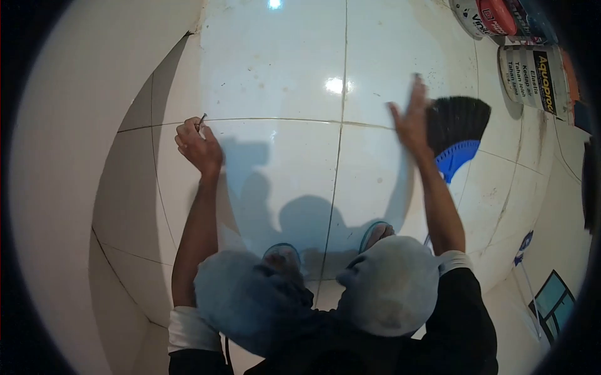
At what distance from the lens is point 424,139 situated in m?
0.388

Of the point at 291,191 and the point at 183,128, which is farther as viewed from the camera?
the point at 291,191

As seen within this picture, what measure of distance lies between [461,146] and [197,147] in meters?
0.717

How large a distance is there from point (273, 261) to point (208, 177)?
292mm

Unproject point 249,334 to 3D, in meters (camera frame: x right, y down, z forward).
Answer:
(-0.062, 0.169, 0.164)

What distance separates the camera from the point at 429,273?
141 millimetres

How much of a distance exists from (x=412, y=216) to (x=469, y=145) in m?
0.310

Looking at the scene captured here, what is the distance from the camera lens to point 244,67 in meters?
0.357

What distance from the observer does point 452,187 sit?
49.7 centimetres

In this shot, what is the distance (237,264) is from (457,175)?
2.162 ft

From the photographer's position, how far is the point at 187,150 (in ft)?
1.226

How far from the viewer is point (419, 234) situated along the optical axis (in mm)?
527

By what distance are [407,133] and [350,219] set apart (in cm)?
27.2

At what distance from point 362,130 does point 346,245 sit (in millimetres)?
333

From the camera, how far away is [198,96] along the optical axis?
375 millimetres

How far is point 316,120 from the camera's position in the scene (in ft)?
1.364

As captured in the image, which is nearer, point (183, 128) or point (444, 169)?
point (183, 128)

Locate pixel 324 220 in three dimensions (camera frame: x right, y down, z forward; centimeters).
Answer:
(5.4, 9.4, 51.2)

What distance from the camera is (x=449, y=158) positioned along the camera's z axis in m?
0.449

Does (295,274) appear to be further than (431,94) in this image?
Yes

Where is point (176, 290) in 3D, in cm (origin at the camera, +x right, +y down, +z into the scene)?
(-20.7, 17.0, 22.7)
